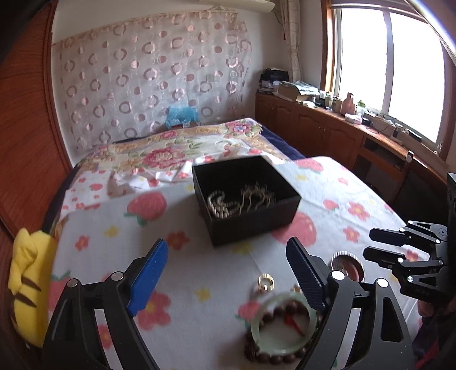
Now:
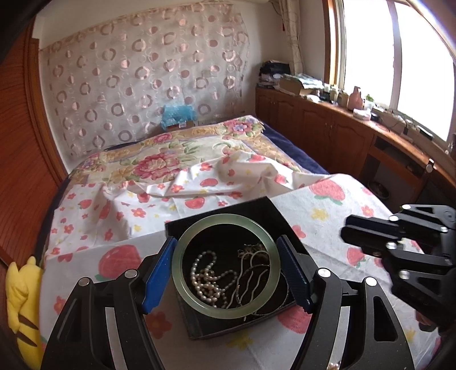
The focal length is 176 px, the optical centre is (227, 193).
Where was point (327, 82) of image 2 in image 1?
[323, 89]
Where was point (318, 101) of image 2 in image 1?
[313, 106]
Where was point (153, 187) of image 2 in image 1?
[161, 174]
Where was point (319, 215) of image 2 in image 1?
[301, 178]
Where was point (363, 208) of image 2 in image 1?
[339, 179]
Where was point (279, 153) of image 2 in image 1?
[275, 151]
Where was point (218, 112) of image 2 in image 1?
[219, 115]
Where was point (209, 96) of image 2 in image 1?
[212, 100]
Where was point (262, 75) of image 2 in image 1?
[262, 81]
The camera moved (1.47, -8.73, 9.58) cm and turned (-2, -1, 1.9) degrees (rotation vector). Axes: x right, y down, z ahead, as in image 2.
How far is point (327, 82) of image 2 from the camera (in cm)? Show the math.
Same point in image 1: (323, 89)
Lens distortion: too large to triangulate
Estimated depth ≈ 133.0 cm
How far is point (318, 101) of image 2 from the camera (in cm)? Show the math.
Same point in image 1: (313, 106)
Lens distortion: too large to triangulate
Estimated depth ≈ 124.4 cm
